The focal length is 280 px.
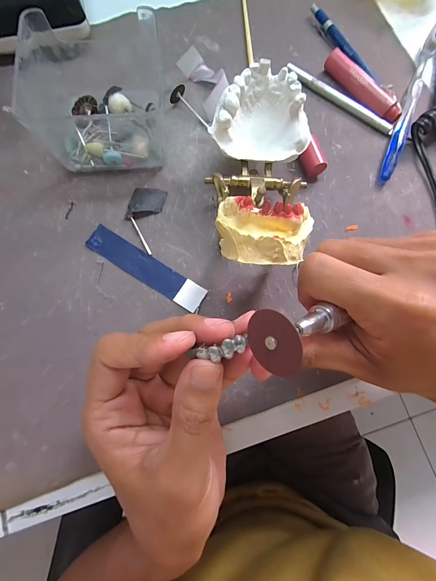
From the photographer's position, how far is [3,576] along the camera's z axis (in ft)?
1.44

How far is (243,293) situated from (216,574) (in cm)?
25.4

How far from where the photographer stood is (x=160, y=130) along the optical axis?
249 mm

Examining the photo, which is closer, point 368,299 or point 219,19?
point 368,299

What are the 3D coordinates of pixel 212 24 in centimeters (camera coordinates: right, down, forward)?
(-0.6, -27.0, 28.2)

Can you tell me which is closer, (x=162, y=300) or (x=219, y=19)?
(x=162, y=300)

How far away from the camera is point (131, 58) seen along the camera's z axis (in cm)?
26.3

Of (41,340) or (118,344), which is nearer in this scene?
(118,344)

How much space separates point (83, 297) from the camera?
212mm

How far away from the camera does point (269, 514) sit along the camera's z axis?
36.9 centimetres

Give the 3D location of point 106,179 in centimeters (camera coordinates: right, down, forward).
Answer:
(-9.5, -9.5, 23.7)

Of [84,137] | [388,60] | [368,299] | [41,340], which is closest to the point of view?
[368,299]

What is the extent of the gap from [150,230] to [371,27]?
0.32 m

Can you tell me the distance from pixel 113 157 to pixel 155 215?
0.06 m

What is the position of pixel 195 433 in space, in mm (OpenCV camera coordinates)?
(-10, 62, 120)

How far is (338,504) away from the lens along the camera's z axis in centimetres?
36.8

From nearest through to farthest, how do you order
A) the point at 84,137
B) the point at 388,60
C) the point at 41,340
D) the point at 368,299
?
the point at 368,299, the point at 41,340, the point at 84,137, the point at 388,60

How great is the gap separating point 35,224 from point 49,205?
2.0cm

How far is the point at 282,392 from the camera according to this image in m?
0.20

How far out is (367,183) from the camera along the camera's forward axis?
0.25m

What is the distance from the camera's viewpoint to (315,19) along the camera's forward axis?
284mm

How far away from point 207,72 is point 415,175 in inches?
8.39

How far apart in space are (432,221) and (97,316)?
289mm
